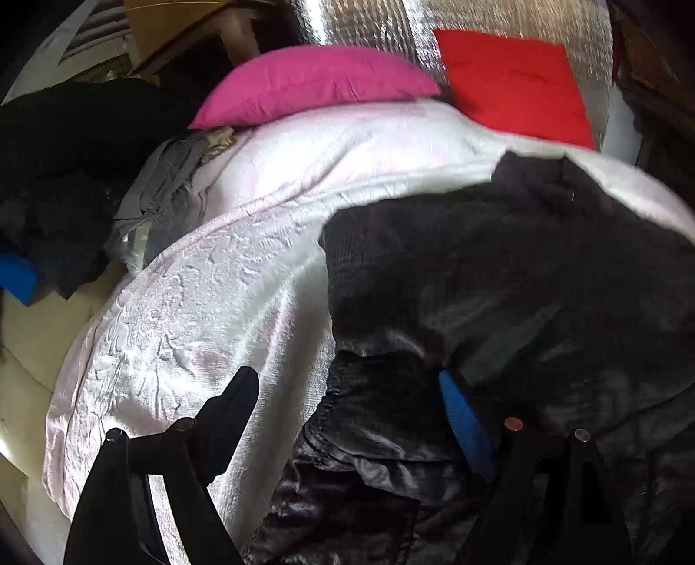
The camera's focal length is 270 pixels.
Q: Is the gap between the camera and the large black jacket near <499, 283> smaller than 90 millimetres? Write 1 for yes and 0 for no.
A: 0
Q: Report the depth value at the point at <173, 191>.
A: 357 millimetres
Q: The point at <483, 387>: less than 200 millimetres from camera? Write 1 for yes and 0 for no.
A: 1
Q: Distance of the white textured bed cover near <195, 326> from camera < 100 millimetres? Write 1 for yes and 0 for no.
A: 0
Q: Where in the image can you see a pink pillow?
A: <312, 83>
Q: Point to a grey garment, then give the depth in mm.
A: <165, 196>, 343 millimetres
